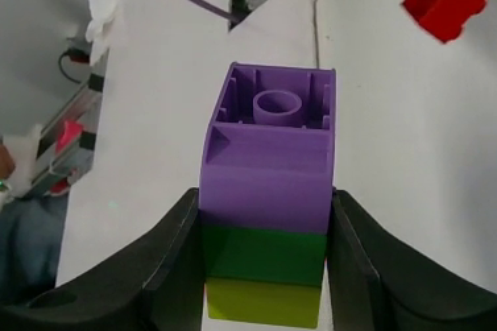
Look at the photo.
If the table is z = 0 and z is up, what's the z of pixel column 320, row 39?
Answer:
about 0.0 cm
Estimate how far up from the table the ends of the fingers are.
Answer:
about 17.6 cm
